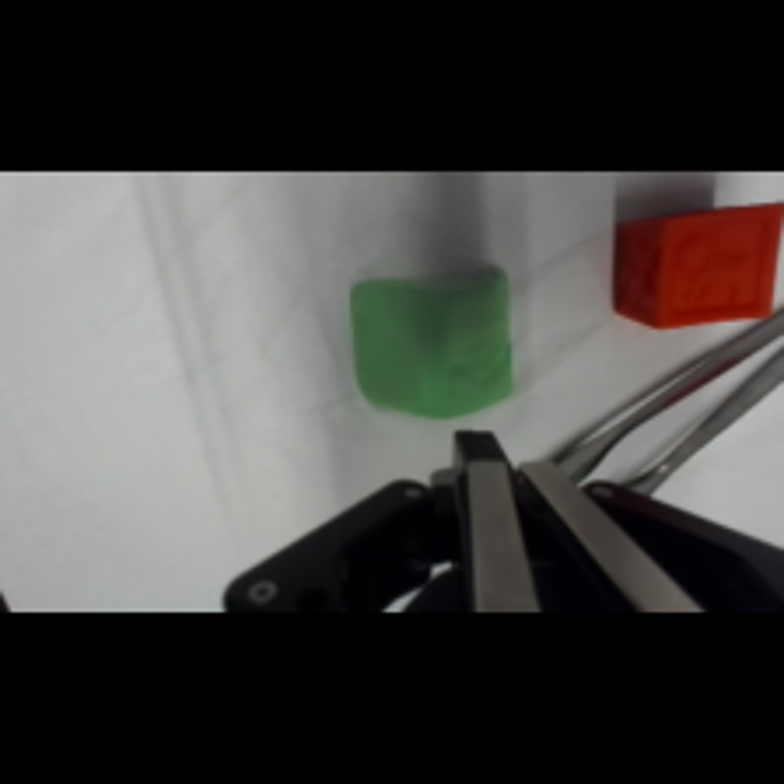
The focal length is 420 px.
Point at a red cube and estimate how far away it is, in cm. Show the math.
Position in the image: (719, 264)
Edges: (694, 216), (707, 320)
Size in the image = √((707 − 694)² + (320 − 216)²) = 105 px
Physical size ≈ 5.3 cm
Depth = focal length × physical size ÷ size in the image = 420 × 5.3 ÷ 105 = 21.2 cm
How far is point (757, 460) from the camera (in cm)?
29.4
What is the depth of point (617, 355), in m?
0.27
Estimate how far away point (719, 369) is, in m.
0.27
